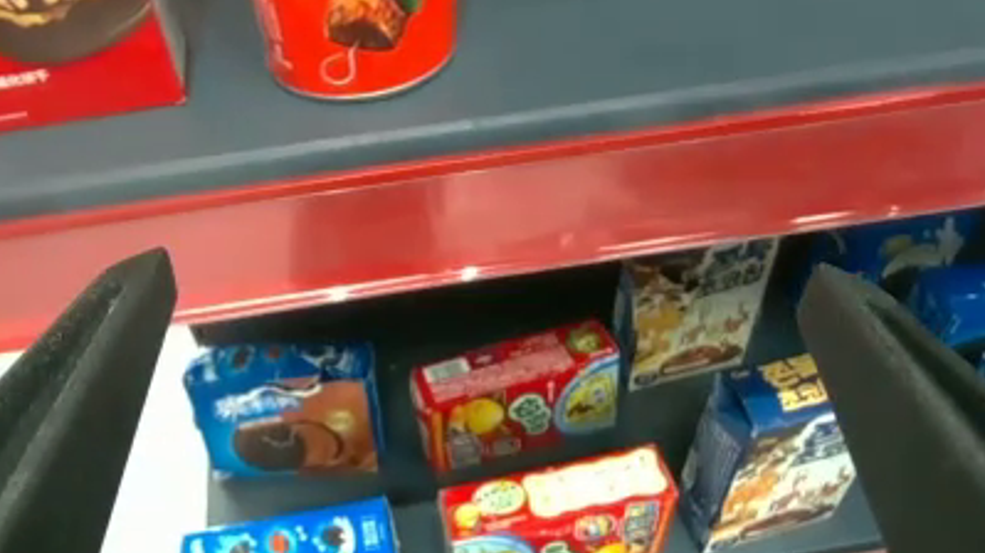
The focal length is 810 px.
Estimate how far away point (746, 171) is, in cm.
26.1
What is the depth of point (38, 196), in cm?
24.9
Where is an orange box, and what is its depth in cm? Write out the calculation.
Position in the image: (556, 522)
Edges: (452, 544), (677, 496)
Apparent span = √((677 − 452)² + (544 − 496)²) = 230 px
Physical span ≈ 15.1 cm
Distance = focal length × physical span / apparent span = 810 × 15.1 / 230 = 53.2 cm
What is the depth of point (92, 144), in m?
0.260
